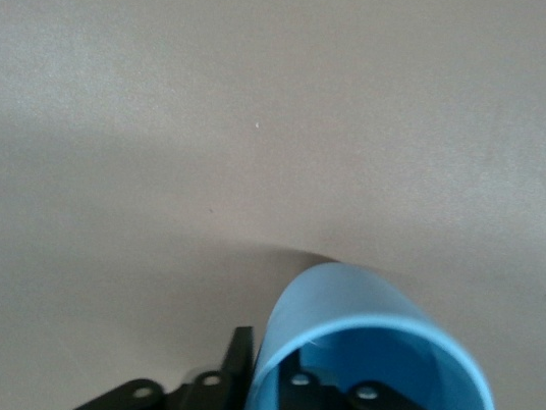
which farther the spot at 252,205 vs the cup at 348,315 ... the spot at 252,205
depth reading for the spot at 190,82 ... 7.9 inches
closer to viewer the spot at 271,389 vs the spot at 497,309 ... the spot at 271,389
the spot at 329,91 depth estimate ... 7.8 inches
